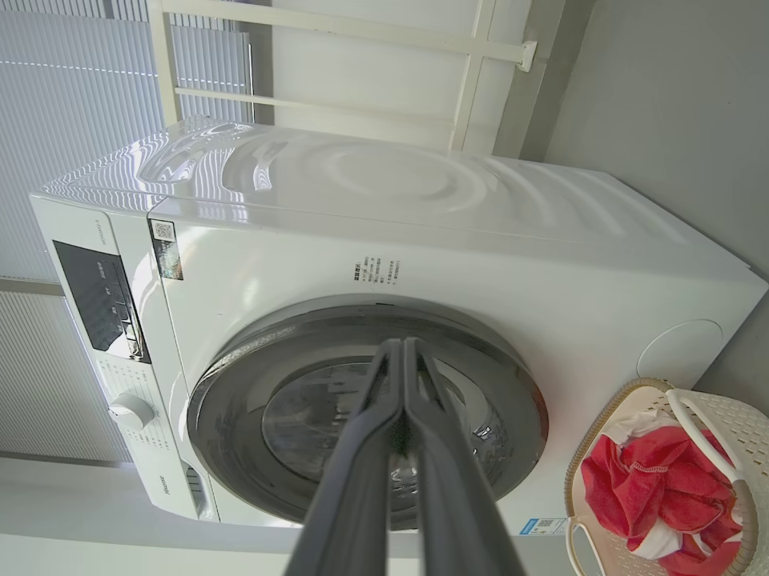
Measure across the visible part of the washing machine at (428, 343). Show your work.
True span: about 78.0 cm
Opposite edges: (69, 305), (701, 373)
Span in the image = sqrt((701 - 69)^2 + (373 - 305)^2) = 636 px
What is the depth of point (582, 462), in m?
0.561
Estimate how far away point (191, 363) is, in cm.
48.1
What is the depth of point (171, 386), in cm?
50.7
